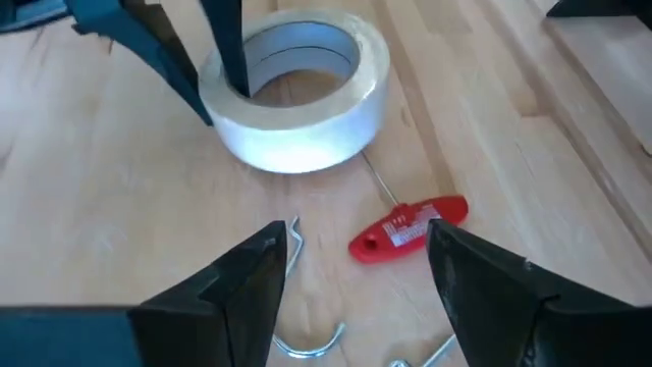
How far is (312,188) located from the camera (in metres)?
0.209

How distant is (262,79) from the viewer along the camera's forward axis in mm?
242

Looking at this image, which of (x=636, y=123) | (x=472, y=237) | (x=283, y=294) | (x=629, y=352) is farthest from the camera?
(x=636, y=123)

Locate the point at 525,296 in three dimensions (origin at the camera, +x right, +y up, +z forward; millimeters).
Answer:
(38, -22, 63)

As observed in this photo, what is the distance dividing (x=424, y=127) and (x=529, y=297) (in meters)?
0.193

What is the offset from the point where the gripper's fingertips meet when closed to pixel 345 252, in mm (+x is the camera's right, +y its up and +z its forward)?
(1, -21, 81)

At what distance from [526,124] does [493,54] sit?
7.9 cm

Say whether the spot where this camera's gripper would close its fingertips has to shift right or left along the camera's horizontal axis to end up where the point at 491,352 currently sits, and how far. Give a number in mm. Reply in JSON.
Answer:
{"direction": "right", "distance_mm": 27}

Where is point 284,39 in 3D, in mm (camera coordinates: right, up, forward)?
(-28, 100, 229)

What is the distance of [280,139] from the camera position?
0.586ft

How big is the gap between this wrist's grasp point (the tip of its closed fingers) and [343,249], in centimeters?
8.4

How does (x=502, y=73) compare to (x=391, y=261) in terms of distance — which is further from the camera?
(x=502, y=73)

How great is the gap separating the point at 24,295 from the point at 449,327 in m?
0.217

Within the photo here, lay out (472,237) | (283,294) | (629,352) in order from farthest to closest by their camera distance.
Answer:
1. (283,294)
2. (472,237)
3. (629,352)

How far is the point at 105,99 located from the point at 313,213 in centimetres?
16.7

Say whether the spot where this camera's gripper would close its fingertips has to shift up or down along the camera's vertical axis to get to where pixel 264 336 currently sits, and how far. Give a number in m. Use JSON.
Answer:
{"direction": "down", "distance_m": 0.019}

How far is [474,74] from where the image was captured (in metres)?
0.275

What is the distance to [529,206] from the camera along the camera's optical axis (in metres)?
0.217

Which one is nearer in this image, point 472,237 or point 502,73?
point 472,237

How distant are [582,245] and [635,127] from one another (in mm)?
132

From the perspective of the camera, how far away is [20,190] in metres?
0.190

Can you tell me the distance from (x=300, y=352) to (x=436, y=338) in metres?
0.071

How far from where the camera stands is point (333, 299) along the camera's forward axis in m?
0.177

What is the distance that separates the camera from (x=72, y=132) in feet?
0.699

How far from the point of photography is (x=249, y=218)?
0.195 meters

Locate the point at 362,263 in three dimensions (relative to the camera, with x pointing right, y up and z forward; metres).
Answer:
(0.021, -0.045, 0.187)

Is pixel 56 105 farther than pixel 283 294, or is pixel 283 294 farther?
pixel 56 105
